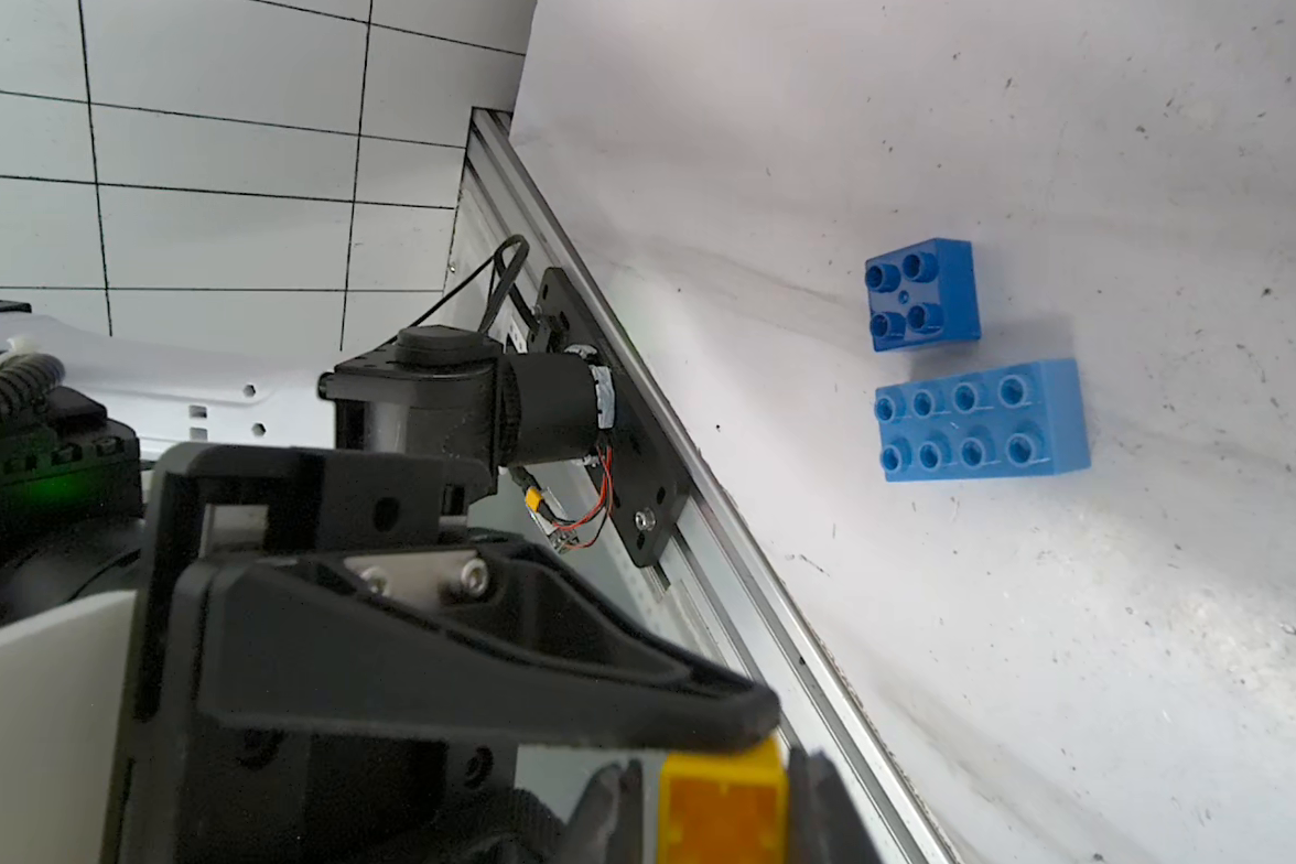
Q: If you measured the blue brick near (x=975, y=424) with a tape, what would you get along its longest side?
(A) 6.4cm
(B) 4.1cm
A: A
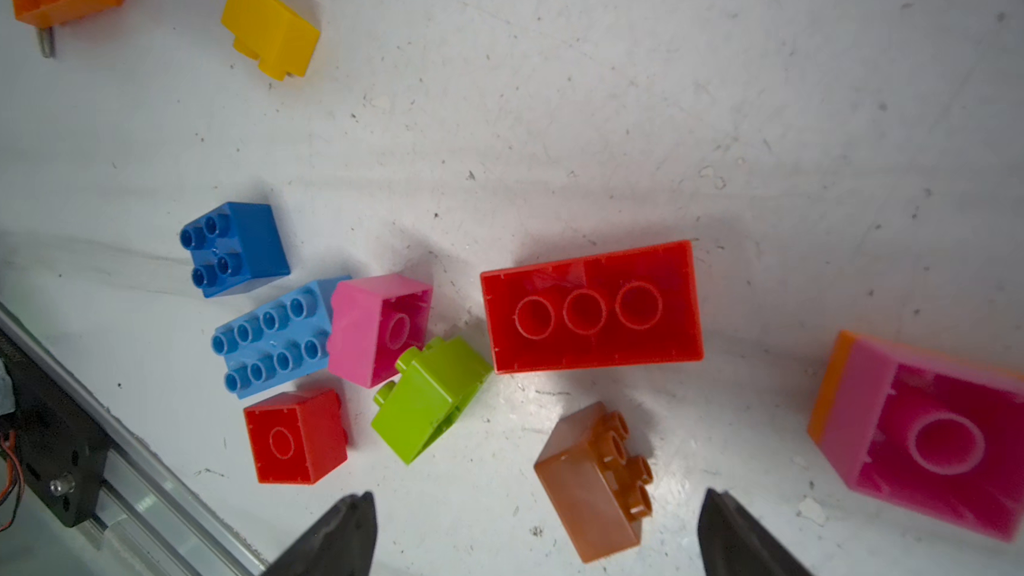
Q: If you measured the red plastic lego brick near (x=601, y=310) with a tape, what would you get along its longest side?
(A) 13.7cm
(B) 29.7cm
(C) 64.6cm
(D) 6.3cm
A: D
